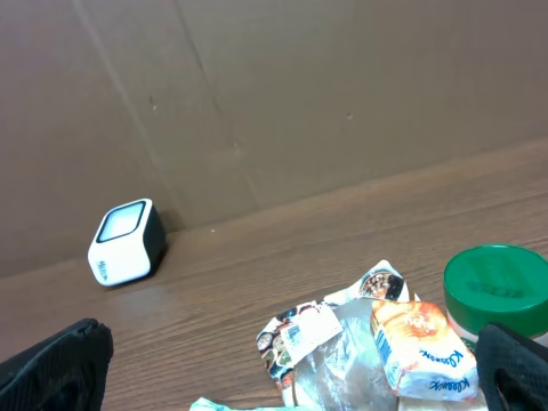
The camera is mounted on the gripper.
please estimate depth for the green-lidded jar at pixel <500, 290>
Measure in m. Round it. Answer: 0.21 m
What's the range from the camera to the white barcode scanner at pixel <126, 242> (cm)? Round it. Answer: 56 cm
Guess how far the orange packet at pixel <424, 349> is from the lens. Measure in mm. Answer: 226 mm
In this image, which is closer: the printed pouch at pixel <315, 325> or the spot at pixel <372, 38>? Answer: the printed pouch at pixel <315, 325>
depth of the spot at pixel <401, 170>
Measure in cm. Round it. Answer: 60 cm
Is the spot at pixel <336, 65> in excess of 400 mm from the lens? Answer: yes
